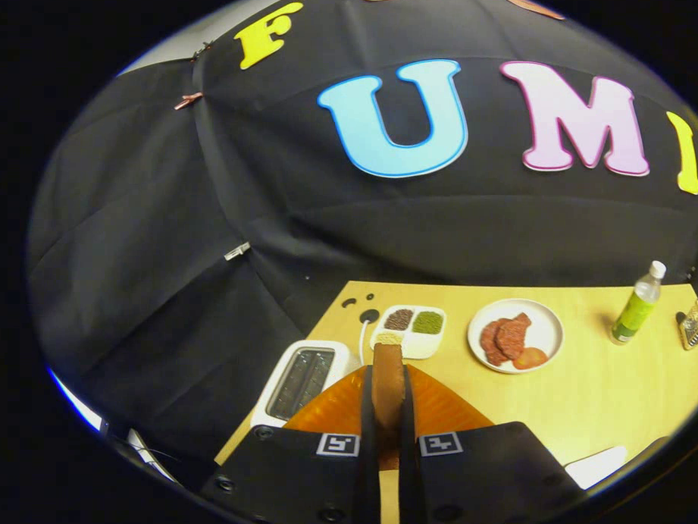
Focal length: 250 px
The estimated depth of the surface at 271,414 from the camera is 10.0 inches.
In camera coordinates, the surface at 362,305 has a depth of 25.7 inches.
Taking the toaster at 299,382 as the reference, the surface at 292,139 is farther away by 11.1 inches.
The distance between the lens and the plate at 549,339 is 13.6 inches.
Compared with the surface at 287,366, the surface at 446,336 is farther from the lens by 5.1 inches.
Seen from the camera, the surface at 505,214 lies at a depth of 18.0 inches.
